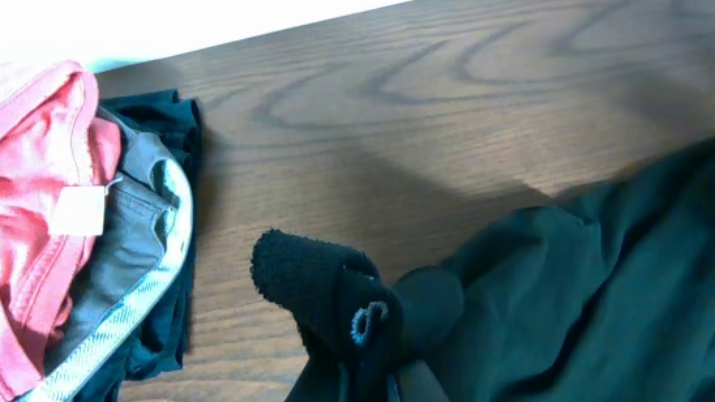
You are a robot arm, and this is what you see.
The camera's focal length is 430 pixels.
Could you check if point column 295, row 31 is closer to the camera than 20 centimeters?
No.
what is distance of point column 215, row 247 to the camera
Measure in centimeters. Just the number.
38.2
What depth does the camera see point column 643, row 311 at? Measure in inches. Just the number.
12.3
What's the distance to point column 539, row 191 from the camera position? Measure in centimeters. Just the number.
37.5
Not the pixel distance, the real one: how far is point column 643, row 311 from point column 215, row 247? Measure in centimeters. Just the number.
35.1
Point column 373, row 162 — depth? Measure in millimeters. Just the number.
397
